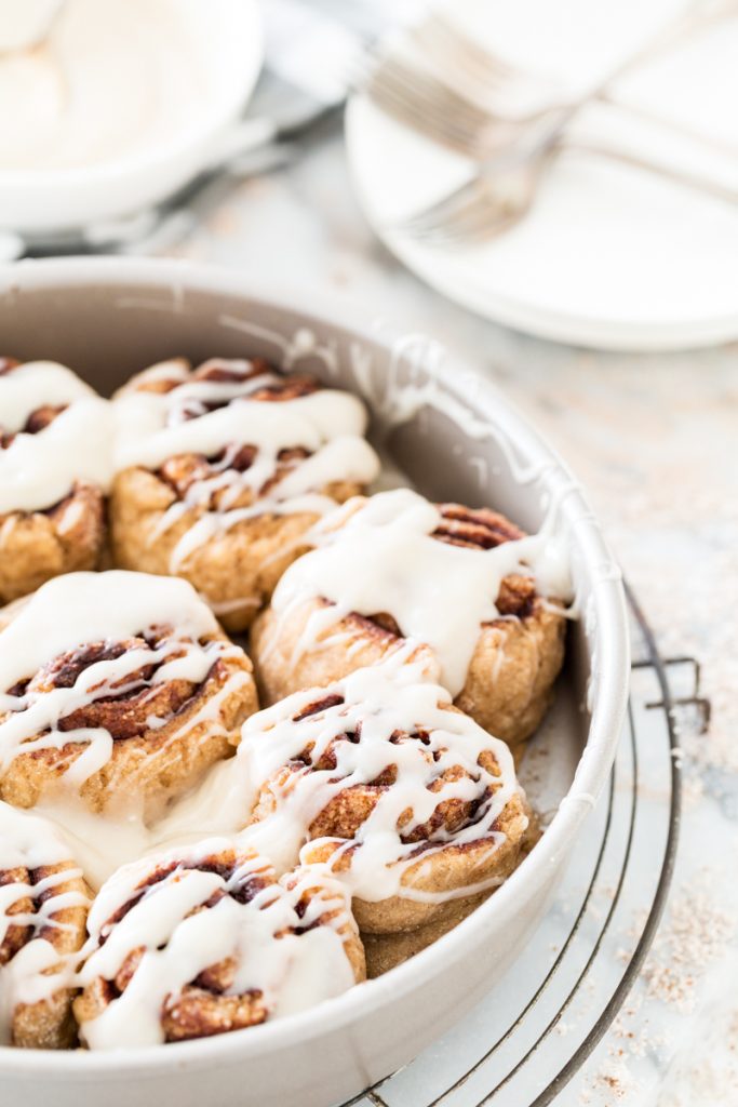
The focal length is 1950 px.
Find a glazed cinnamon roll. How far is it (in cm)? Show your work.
Position in the image: (421, 602)
Edges: (276, 591), (563, 619)
Span in the image = √((563 − 276)² + (619 − 591)²) = 288 px
Actual span ≈ 7.0 cm
Distance from the camera = focal length × actual span / span in the image = 1950 × 7.0 / 288 = 47.4 cm
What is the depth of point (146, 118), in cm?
62.6
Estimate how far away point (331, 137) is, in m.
0.672
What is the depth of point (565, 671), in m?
0.493
